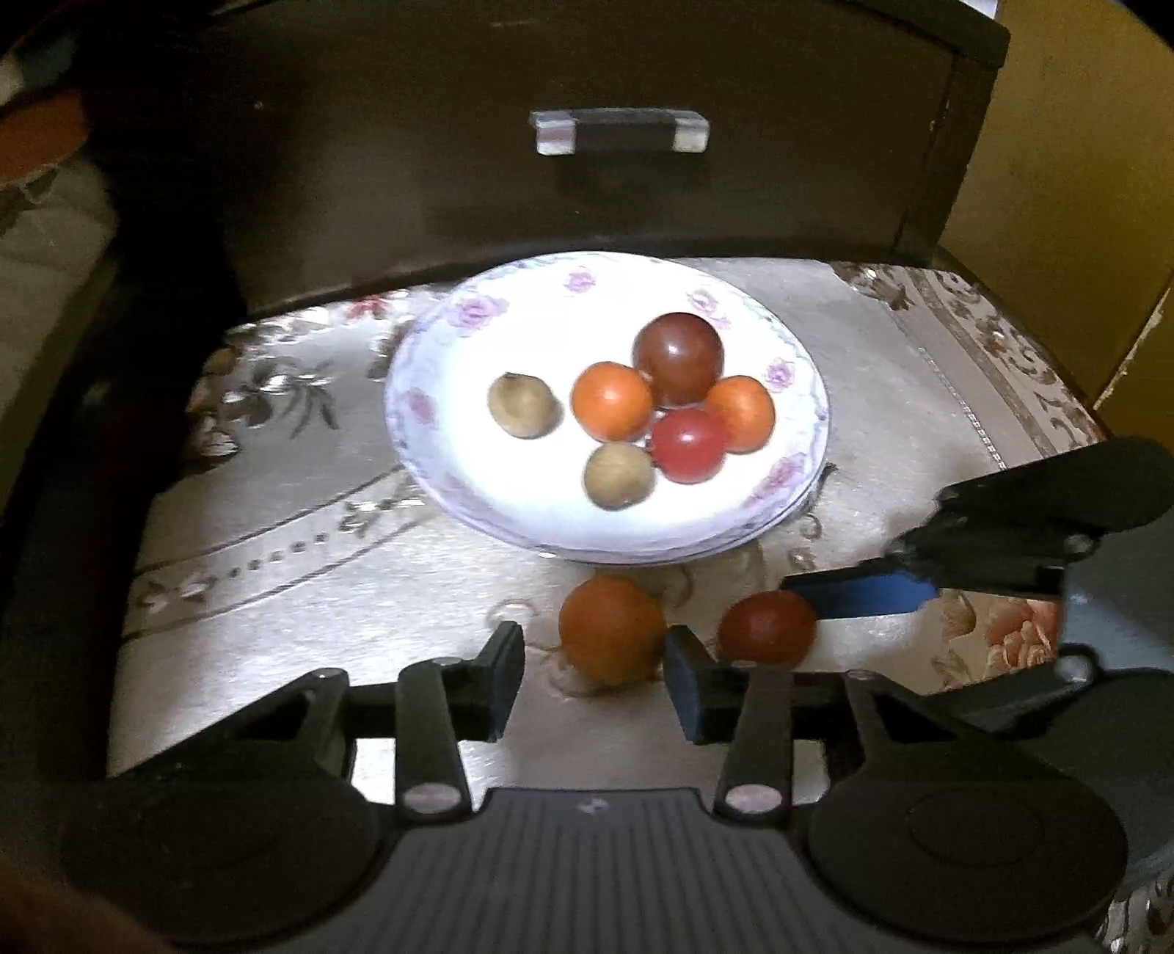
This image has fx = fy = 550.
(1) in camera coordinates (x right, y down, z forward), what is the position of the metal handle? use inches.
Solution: (0.6, -7.5, 8.9)
